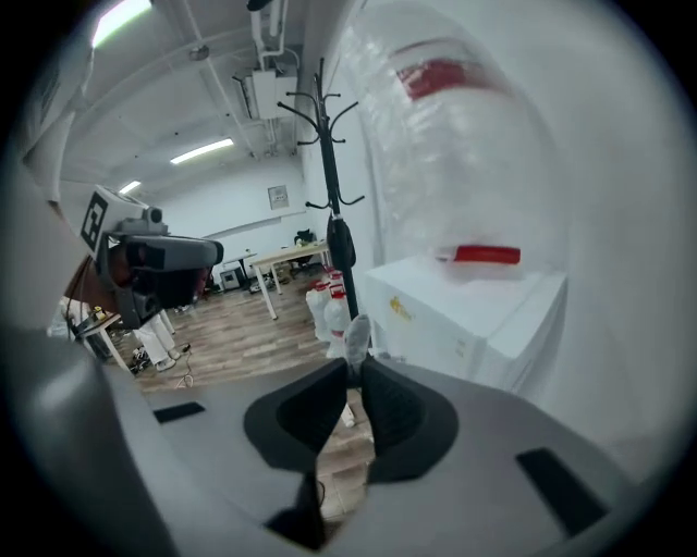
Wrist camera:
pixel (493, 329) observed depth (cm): 11.0
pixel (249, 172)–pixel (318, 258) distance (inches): 111.5
